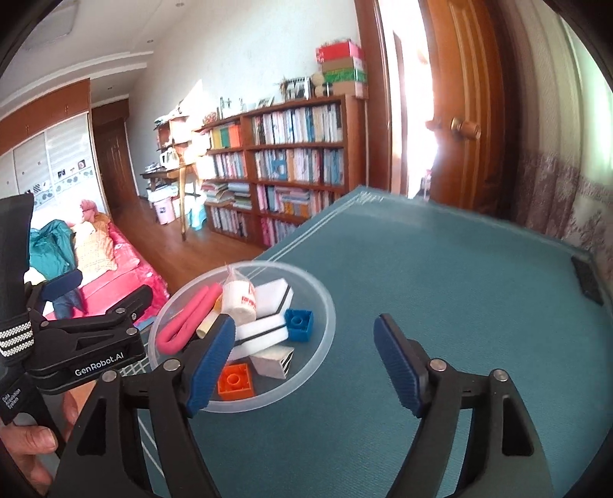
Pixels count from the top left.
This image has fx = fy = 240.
[request] Camera distance of pixel [254, 148]?
[reply] 150 centimeters
[request] Camera distance of pixel [215, 259]?
[reply] 180 centimeters
[request] Camera distance of pixel [181, 143]?
[reply] 220 centimeters
[request] Camera distance of pixel [312, 159]?
[reply] 133 centimeters
[request] Camera distance of pixel [442, 223]?
[reply] 45 centimeters
[request] Camera distance of pixel [371, 290]?
[reply] 31 centimeters
[request] please estimate depth for pixel [259, 330]
[reply] 20 centimeters
